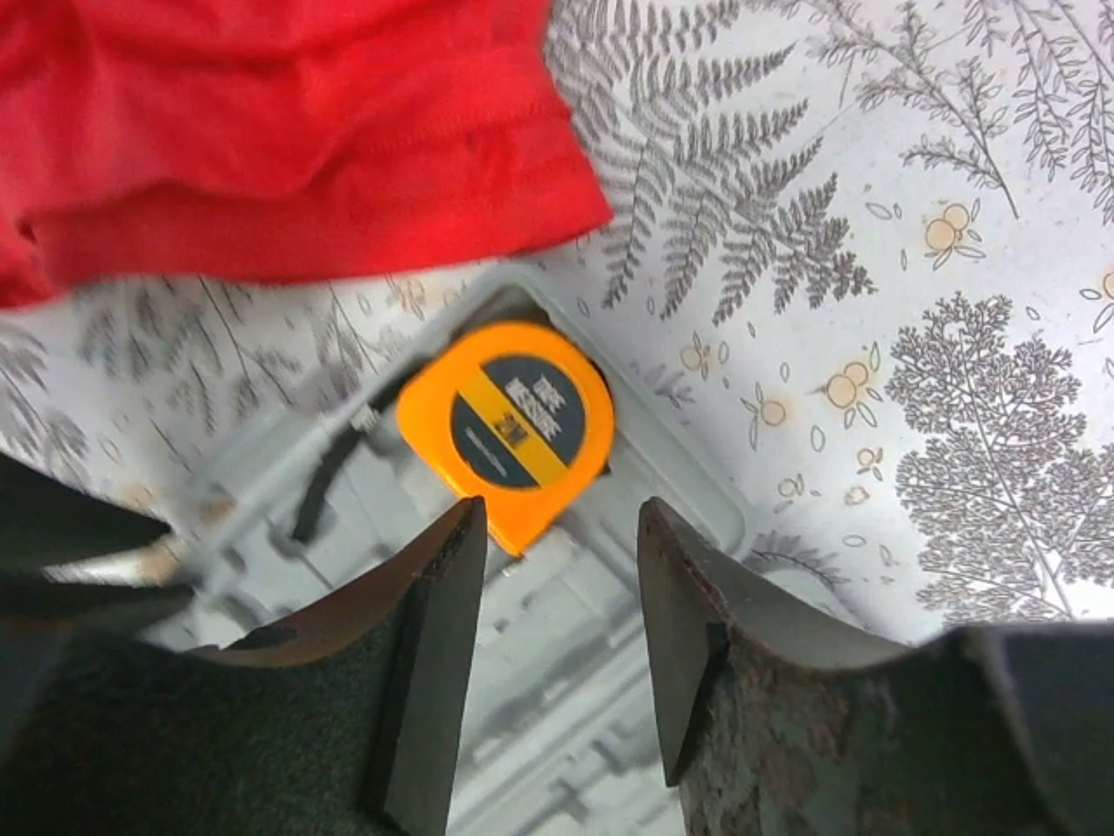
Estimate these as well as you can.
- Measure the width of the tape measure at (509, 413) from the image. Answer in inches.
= 2.1
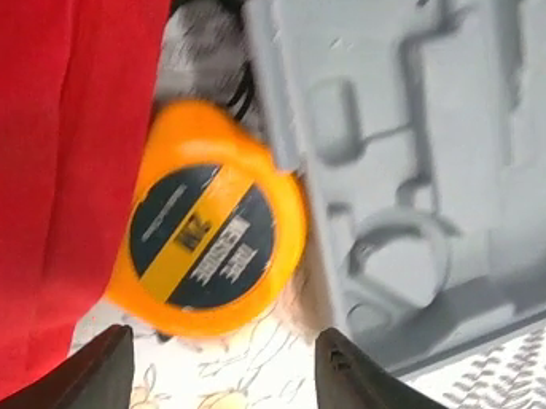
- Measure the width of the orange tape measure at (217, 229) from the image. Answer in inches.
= 1.9
